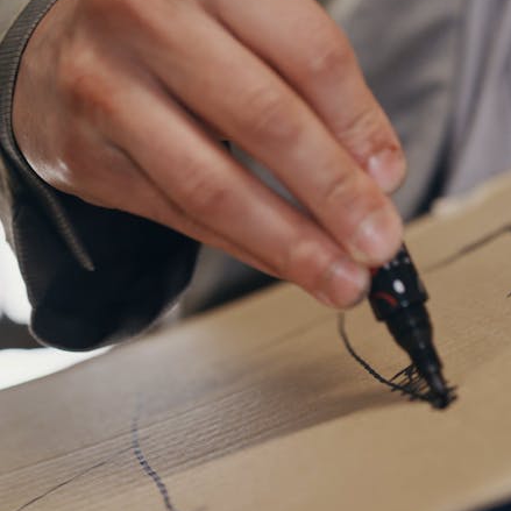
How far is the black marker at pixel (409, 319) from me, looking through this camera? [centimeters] 41
